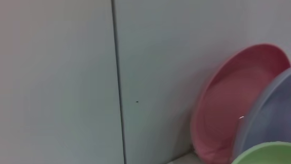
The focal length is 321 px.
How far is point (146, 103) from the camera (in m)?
0.45
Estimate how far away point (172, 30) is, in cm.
41.8
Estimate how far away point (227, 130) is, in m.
0.50
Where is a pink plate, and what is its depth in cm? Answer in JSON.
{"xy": [232, 104], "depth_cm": 49.2}
